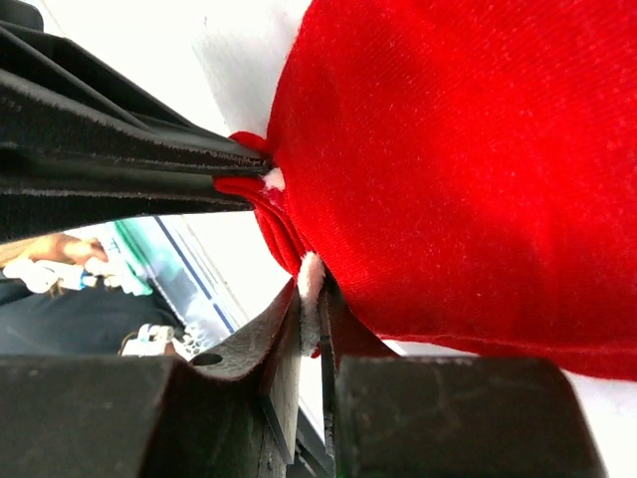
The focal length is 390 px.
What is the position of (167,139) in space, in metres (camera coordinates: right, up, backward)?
(-0.041, 0.025, -0.101)

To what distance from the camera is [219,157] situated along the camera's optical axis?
0.361ft

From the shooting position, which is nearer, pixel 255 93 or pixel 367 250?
pixel 367 250

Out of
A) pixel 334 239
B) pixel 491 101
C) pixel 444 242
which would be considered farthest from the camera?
pixel 334 239

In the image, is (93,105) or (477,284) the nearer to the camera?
(477,284)

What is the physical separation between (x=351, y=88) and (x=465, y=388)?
69 millimetres

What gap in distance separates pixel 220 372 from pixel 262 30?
0.286 ft

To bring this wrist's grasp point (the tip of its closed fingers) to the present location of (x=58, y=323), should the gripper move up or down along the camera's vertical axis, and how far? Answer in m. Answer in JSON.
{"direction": "down", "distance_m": 0.208}

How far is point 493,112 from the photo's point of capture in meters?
0.065

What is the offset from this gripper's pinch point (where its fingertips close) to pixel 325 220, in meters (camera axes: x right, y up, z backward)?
(0.005, 0.023, 0.039)

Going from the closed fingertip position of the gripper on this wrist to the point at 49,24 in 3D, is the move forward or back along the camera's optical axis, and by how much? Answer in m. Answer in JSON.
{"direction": "forward", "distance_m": 0.133}

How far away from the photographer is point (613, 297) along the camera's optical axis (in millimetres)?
63

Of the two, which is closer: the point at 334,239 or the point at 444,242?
the point at 444,242

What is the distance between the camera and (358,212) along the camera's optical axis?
10.0cm

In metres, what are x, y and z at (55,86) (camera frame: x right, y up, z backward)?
(-0.071, 0.040, -0.102)

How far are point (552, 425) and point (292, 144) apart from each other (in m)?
0.094

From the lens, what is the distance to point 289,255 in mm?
134

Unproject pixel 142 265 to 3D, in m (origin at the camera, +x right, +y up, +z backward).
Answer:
(-0.312, -0.048, -0.662)

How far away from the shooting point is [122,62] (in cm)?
21.0

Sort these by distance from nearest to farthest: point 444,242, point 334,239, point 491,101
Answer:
point 491,101
point 444,242
point 334,239

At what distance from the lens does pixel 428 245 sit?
8.8 cm

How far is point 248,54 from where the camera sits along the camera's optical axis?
0.115 m

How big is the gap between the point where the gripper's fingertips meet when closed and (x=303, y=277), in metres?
0.025

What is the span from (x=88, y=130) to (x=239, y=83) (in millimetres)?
55

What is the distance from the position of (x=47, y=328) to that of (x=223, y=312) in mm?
914

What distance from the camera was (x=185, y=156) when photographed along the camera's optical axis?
0.104 metres

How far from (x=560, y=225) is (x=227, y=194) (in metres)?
0.089
